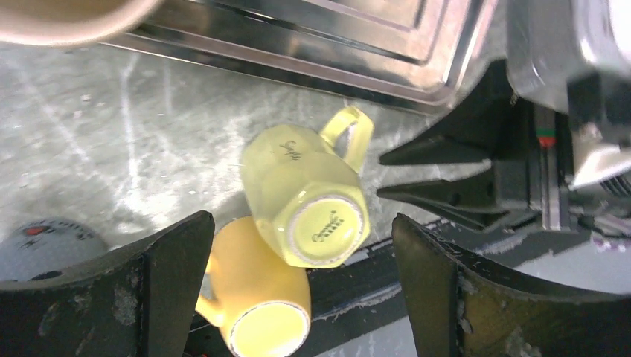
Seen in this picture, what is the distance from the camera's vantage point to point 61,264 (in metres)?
0.218

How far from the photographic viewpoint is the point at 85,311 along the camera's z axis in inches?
2.62

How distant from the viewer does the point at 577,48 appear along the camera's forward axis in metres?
0.085

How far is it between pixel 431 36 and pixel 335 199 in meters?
0.193

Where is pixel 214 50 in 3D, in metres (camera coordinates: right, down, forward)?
(-0.074, -0.096, 0.236)

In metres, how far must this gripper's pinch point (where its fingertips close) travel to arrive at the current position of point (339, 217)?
0.048

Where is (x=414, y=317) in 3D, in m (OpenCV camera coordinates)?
(0.036, 0.050, 0.116)

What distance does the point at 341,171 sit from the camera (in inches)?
7.69

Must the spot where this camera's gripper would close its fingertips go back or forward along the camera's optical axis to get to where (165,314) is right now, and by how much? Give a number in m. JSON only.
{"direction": "back", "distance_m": 0.047}

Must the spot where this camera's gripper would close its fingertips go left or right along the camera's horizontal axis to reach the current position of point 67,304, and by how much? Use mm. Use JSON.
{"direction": "left", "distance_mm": 42}

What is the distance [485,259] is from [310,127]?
21.1 cm

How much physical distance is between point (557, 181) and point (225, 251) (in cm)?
22.5

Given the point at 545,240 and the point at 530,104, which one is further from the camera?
the point at 545,240

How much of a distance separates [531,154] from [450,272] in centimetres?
8.6

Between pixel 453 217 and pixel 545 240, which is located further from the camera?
pixel 545 240

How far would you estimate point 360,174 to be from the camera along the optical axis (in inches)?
12.33

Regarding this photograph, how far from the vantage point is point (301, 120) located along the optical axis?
0.278 meters

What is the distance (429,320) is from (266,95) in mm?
212

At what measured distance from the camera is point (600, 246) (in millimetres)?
460

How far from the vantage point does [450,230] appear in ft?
1.217

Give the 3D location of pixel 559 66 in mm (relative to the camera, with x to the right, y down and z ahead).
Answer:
(71, -33, 92)

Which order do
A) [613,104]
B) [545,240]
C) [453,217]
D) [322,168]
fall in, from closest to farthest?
[613,104] → [322,168] → [453,217] → [545,240]

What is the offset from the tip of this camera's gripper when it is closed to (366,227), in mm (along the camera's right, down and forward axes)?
(38, 11, 48)

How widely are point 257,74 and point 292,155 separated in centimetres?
8.2

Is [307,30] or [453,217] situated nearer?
[453,217]

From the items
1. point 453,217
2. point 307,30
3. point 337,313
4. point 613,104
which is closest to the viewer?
point 613,104

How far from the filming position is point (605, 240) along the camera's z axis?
45.3 cm
